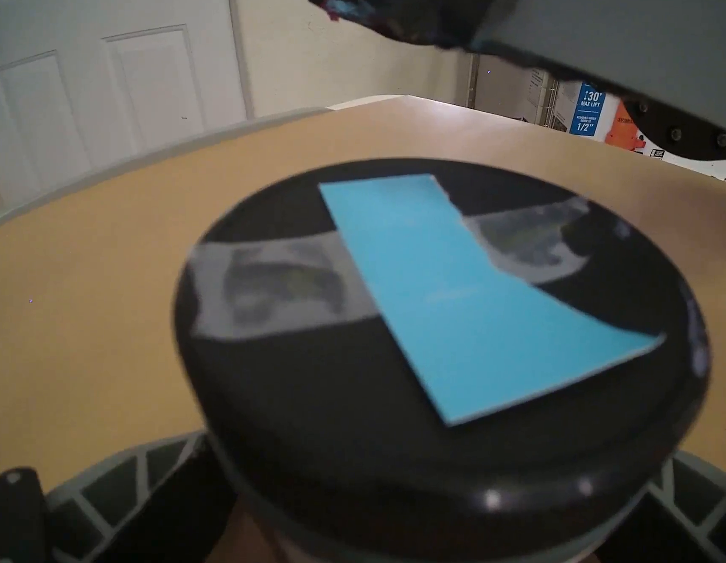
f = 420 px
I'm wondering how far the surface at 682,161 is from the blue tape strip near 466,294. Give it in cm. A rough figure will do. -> 90 centimeters
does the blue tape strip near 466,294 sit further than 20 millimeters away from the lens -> Yes
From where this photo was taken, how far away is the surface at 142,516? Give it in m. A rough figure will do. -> 0.07 meters
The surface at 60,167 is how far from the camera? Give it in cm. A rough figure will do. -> 113 centimeters
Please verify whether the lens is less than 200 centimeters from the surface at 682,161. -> Yes
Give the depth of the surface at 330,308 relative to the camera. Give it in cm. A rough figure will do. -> 5 centimeters
